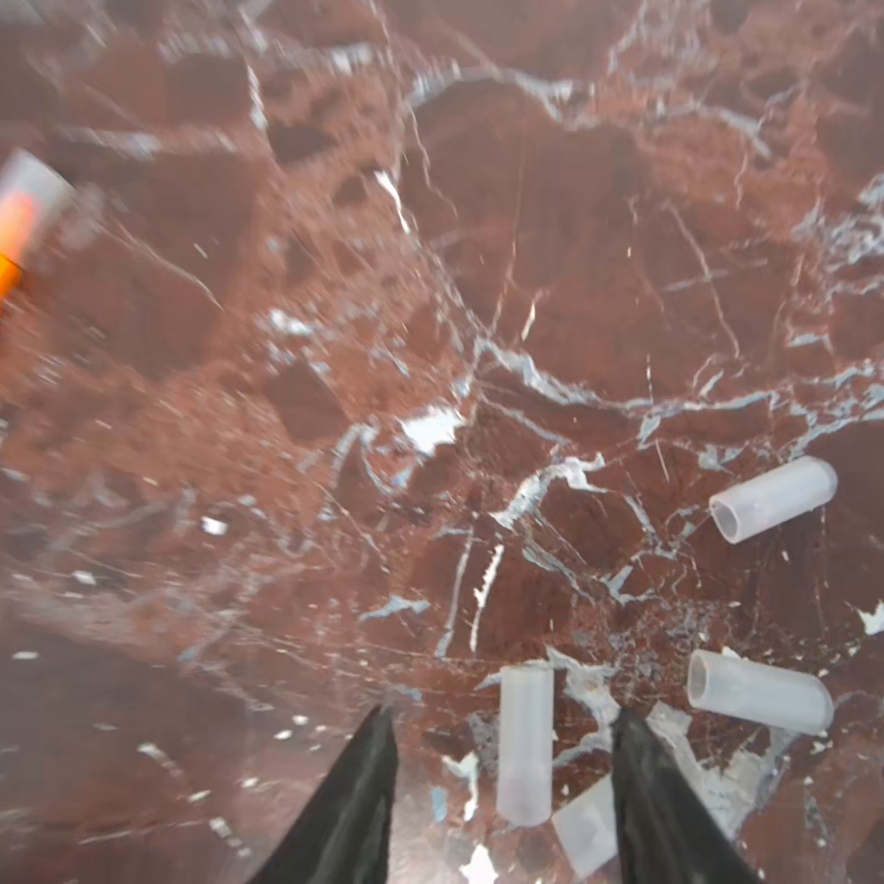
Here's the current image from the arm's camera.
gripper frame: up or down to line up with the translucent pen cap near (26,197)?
Up.
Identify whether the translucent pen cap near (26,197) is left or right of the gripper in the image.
Left.
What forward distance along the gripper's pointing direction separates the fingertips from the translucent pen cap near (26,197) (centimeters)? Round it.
About 14 centimeters.
